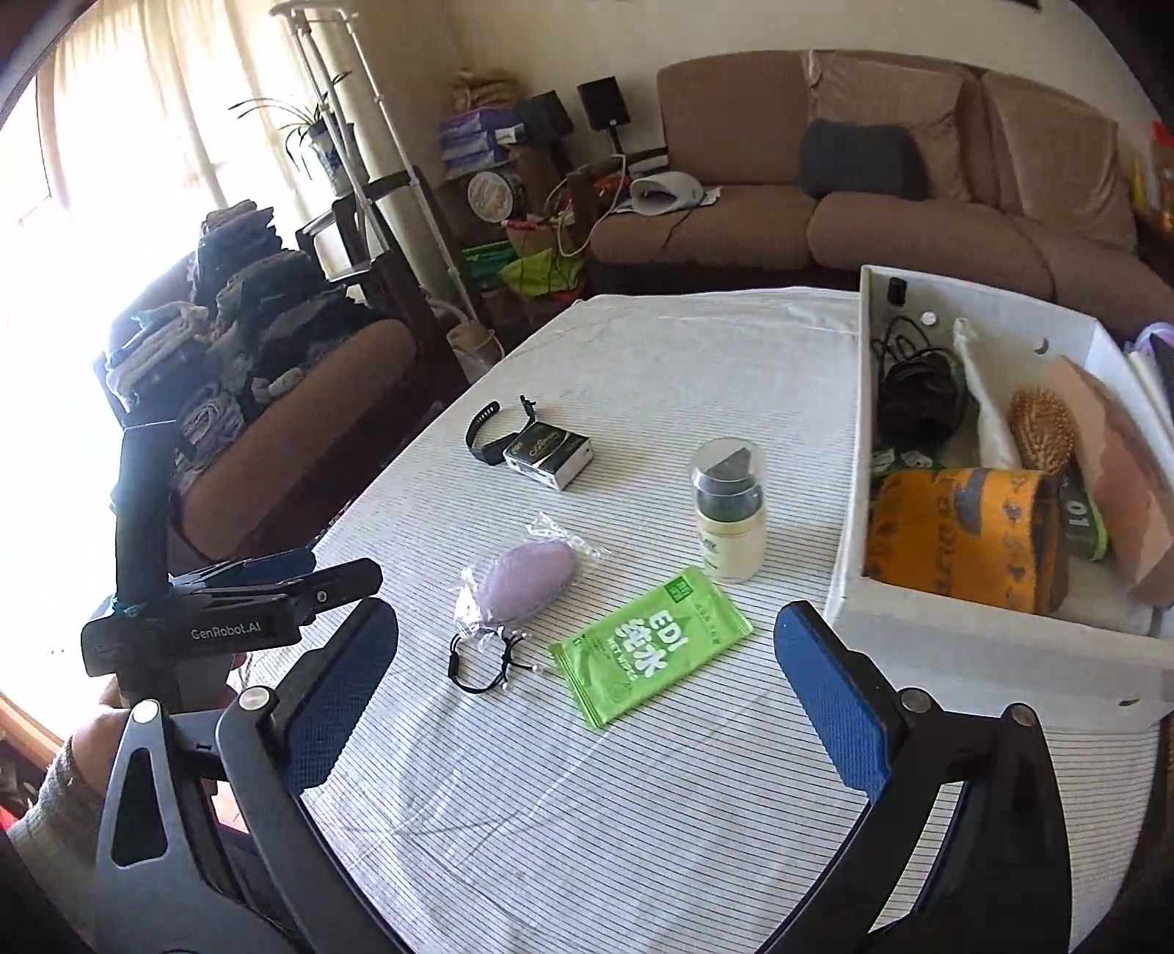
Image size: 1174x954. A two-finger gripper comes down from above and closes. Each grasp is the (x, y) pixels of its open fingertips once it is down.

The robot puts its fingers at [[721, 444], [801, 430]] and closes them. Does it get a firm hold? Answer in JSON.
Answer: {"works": false, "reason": "misses"}

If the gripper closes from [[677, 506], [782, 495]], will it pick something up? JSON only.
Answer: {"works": true}

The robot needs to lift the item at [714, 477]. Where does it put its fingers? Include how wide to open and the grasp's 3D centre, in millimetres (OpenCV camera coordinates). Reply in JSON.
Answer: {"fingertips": [[677, 503], [781, 495]], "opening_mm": 66, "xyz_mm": [90, 17, 271]}

